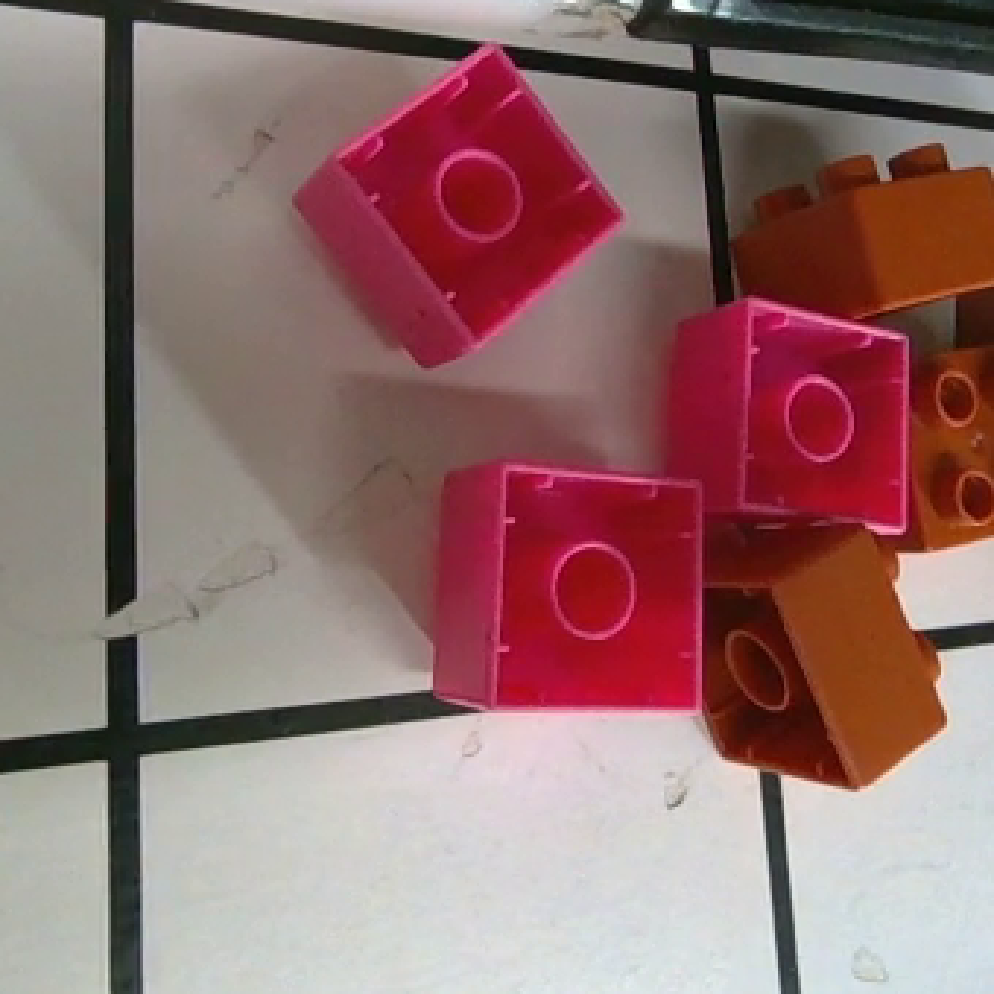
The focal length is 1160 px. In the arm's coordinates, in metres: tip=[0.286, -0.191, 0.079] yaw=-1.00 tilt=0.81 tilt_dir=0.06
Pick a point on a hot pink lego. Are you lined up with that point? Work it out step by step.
Hot pink lego: pixel (784, 410)
Where the gripper would land if it went straight down: (275, 701)
Error right in the image ≈ 0.068 m
Error up in the image ≈ 0.042 m
Image right, in the arm's axes = (cos(yaw), sin(yaw)) = (cos(-1.00), sin(-1.00)) = (0.540, -0.841)
Image up, in the arm's axes = (-sin(yaw), cos(yaw)) = (0.841, 0.540)
Move = error right · image right + error up · image up = 0.068 · (0.540, -0.841) + 0.042 · (0.841, 0.540) = (0.072, -0.035) m
New position = tip + move = (0.286, -0.191) + (0.072, -0.035) = (0.358, -0.226) m
Length of the move = √(0.072² + (-0.035)²) = 0.080 m
Lined up (within 0.02 m)? 0.080 ≥ 0.02, so no
